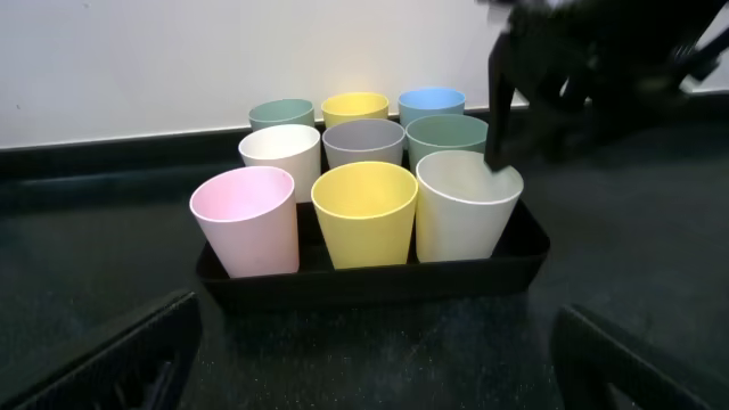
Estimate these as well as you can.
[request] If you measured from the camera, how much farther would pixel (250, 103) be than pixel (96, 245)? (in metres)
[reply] 0.094 m.
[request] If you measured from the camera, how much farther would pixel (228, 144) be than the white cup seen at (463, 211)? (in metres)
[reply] 0.261 m.
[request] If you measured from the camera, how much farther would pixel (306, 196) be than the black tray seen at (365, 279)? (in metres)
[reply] 0.104 m.
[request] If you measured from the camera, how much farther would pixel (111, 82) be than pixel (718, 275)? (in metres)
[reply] 0.179 m.
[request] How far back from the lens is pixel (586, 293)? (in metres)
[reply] 0.273 m.
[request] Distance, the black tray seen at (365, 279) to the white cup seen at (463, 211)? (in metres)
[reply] 0.081 m.
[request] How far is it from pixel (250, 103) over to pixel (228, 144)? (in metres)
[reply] 0.064 m.
